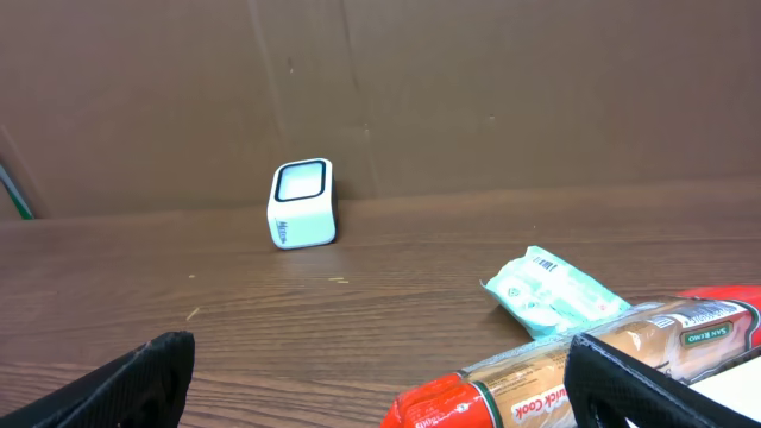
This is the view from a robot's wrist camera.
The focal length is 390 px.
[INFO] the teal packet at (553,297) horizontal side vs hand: Right
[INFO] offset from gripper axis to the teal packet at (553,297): 14.7 centimeters to the right / 12.8 centimeters down
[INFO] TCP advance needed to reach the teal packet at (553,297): 19.4 centimeters
